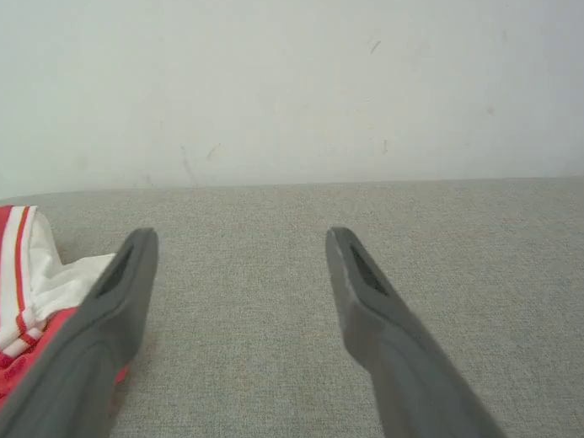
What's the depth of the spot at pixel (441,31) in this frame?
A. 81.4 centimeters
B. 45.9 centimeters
B. 45.9 centimeters
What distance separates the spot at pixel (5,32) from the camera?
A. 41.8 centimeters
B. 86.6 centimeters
A. 41.8 centimeters
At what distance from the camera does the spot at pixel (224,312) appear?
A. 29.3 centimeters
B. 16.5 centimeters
A. 29.3 centimeters
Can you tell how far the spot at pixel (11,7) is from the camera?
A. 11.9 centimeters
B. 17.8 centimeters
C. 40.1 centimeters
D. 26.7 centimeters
C. 40.1 centimeters
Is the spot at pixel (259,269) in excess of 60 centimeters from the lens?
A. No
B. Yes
A. No
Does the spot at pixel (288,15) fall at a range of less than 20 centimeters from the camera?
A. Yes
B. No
B. No
